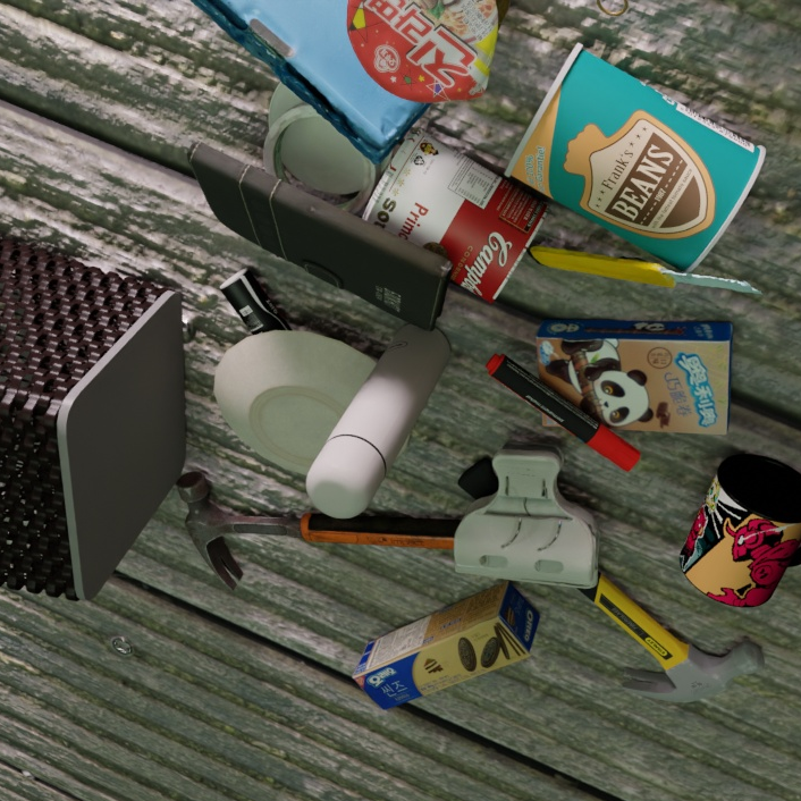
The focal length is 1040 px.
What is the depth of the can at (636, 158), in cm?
72.0
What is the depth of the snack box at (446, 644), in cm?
106.9
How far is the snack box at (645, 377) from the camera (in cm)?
84.4
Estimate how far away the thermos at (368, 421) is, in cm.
82.6
